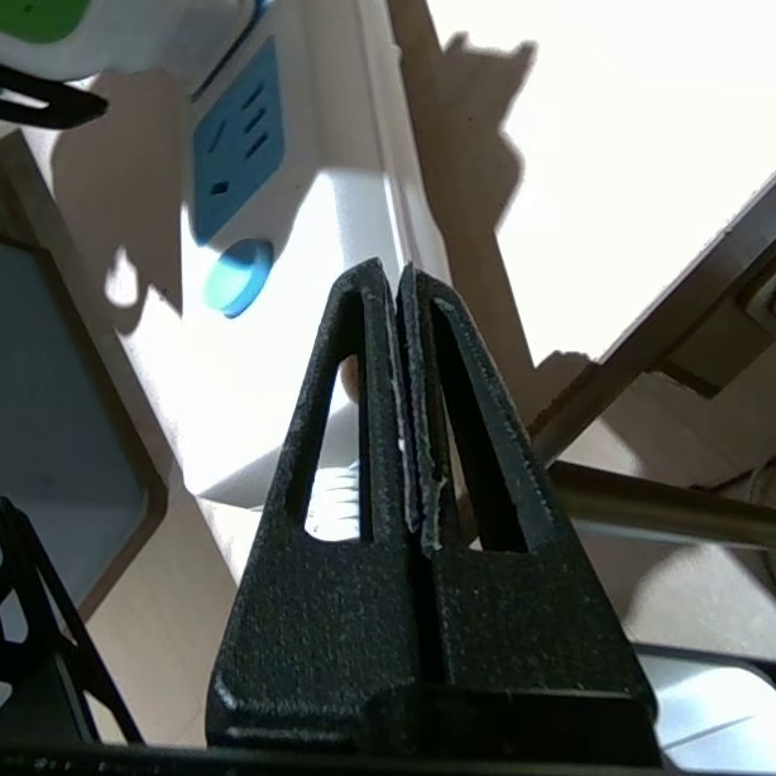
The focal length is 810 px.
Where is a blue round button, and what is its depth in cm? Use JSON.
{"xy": [239, 274], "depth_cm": 15.0}
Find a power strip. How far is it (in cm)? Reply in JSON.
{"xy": [306, 199], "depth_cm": 14.1}
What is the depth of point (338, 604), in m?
0.075
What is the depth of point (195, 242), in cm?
16.8
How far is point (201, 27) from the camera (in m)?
0.167
